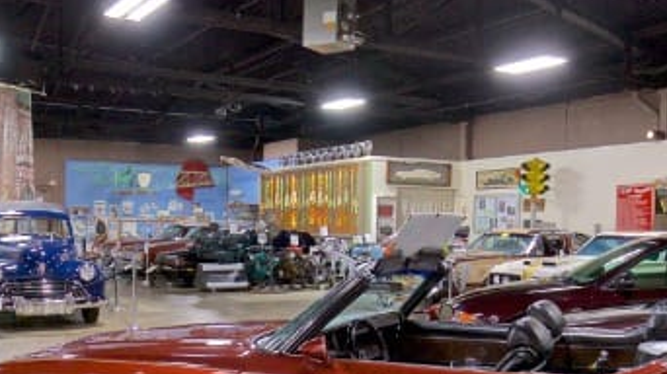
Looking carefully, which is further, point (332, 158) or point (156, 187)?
point (156, 187)

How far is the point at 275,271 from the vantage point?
1573 cm

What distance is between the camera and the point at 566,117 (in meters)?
20.4

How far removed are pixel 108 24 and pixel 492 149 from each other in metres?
12.8

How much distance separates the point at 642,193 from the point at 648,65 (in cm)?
311

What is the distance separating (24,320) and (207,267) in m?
5.66

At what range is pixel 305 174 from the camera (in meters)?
22.6

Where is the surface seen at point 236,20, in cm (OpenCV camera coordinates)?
(-159, -262, 1156)

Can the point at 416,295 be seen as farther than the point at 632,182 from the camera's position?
No

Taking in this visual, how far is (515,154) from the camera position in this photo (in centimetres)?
2134

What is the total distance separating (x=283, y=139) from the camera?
99.3 feet

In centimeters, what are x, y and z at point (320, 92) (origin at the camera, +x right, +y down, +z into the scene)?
(-40, -232, 1825)

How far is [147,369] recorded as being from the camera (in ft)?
9.46

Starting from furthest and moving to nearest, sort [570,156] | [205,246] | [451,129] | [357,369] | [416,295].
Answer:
[451,129] > [570,156] > [205,246] > [416,295] > [357,369]

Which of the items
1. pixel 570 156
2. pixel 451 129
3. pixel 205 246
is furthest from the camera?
pixel 451 129

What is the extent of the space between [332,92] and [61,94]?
28.7 feet

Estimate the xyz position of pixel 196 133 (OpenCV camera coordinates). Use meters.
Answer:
(-5.61, -2.09, 28.35)

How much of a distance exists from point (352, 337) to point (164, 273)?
14715mm

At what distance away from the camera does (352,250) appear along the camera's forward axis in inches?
663

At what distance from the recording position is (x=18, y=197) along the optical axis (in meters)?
14.1

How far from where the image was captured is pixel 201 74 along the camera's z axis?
54.6ft

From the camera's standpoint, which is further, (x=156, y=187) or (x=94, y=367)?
(x=156, y=187)

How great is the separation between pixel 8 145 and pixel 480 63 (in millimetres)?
9285
